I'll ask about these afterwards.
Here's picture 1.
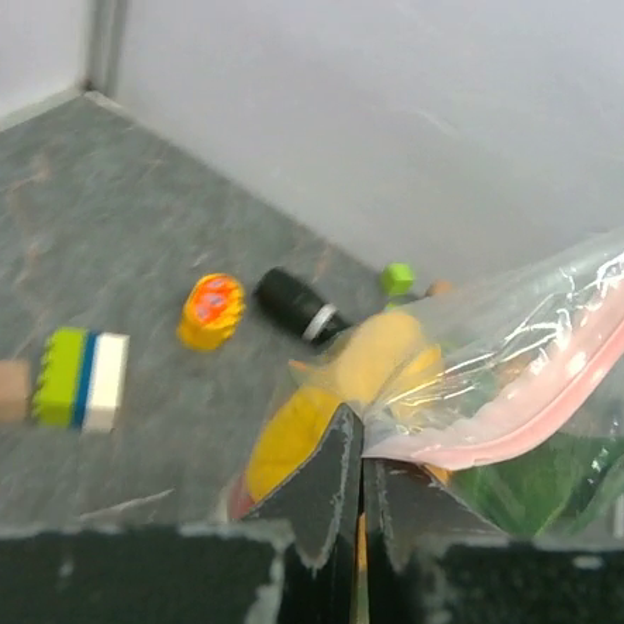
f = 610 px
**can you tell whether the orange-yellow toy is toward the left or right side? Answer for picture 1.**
Left.

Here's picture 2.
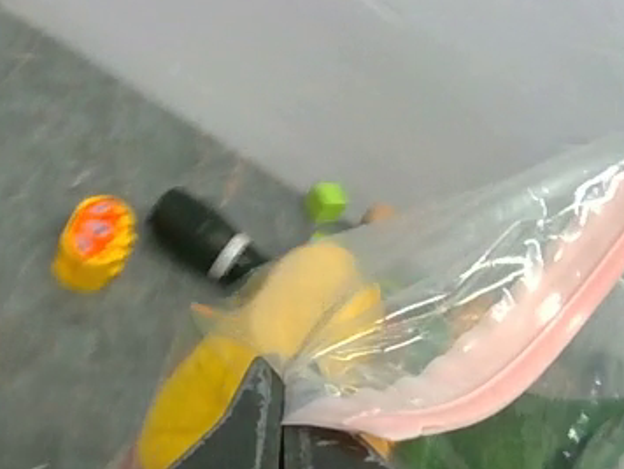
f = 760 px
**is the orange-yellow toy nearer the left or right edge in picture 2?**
Left.

